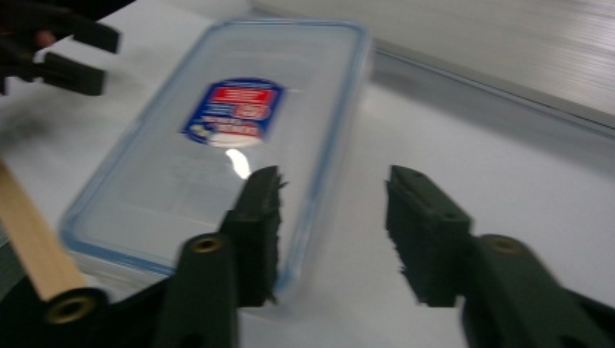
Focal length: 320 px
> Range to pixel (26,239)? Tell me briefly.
Roughly 9.3 inches.
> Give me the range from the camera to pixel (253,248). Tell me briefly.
I'd estimate 2.9 inches.
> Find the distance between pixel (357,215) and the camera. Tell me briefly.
It's 8.2 inches away.
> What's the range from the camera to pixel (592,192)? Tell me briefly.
7.7 inches or so.
